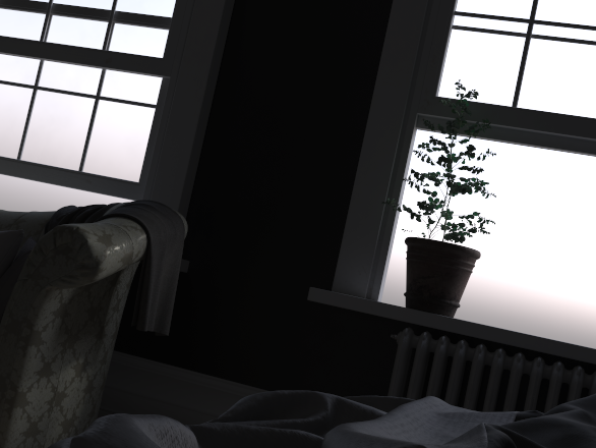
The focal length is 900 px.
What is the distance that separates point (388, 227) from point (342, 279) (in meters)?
0.35

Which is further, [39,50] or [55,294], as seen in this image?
[39,50]

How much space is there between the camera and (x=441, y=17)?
15.4 ft

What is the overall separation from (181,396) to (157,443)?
13.6 ft

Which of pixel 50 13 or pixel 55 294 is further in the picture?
pixel 50 13

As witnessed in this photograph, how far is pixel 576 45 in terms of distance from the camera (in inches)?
179

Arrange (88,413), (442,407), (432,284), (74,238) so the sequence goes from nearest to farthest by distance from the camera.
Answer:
(442,407)
(74,238)
(88,413)
(432,284)

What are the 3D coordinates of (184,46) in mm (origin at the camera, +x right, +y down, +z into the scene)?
(-642, -1005, 5077)

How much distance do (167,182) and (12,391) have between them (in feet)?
6.11

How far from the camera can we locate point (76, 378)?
3.71 metres

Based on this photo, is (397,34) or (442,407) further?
(397,34)

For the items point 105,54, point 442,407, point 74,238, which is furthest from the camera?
point 105,54

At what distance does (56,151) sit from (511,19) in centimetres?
266

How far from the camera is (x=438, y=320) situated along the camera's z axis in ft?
14.2

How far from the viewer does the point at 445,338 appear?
169 inches

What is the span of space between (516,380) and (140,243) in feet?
5.93

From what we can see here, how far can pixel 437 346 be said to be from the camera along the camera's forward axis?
424cm

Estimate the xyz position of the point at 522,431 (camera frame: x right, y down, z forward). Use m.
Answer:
(0.37, 0.34, 1.50)

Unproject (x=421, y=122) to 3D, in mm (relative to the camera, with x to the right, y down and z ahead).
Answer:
(639, -525, 4713)

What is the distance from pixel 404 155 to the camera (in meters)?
4.66

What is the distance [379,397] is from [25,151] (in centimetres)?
389

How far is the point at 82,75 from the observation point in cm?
530

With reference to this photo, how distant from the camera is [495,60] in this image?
4.63 m
